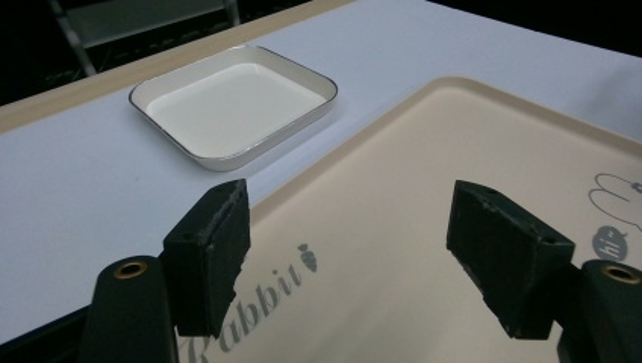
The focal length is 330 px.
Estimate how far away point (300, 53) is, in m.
0.402
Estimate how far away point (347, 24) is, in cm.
45.9
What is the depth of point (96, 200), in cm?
24.1
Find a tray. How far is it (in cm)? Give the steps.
Pixel: (227, 105)
Edge pixels: (166, 134), (320, 75)
Apparent size = √((320 - 166)² + (134 - 75)²) = 165 px
Real size ≈ 15.6 cm
Distance from the camera = focal length × real size / apparent size = 330 × 15.6 / 165 = 31.2 cm
